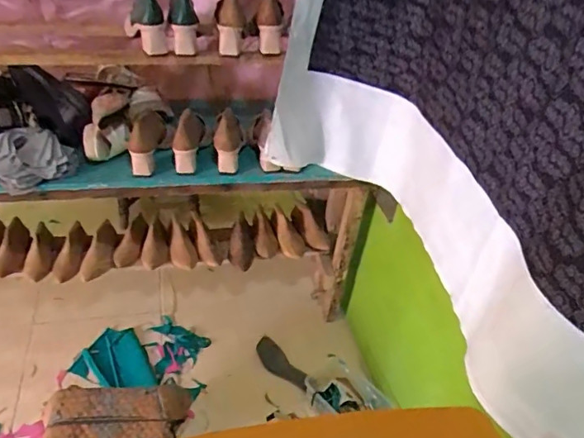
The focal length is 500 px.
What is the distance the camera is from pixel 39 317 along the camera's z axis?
148.3cm

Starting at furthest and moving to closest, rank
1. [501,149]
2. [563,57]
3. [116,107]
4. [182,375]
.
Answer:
[182,375], [116,107], [501,149], [563,57]

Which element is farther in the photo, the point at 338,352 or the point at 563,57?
the point at 338,352

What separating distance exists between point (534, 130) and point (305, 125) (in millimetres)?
566

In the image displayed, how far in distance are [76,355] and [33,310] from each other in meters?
0.218

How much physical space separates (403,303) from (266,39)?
0.788 metres

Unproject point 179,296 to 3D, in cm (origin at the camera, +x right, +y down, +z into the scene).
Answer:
(-40.2, 27.8, 174.6)

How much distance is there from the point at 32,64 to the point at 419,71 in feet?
2.842

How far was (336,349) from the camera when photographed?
1.612 meters

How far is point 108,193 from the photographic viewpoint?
1184 millimetres

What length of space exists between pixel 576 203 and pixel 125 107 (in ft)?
3.135

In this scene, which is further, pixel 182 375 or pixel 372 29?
pixel 182 375

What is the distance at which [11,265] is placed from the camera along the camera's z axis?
1.360 m

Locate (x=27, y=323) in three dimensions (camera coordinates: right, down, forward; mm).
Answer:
(-806, 320, 1470)

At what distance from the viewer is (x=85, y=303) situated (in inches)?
61.16

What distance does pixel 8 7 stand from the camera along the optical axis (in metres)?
1.301

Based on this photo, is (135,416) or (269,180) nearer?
(135,416)

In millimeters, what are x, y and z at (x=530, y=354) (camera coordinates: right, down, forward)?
(351, 200, 719)

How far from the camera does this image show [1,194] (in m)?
1.103

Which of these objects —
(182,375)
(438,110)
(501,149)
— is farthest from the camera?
(182,375)

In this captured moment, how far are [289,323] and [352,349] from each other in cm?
24.6

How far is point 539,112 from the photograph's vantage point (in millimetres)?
725

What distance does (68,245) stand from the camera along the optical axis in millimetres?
1538
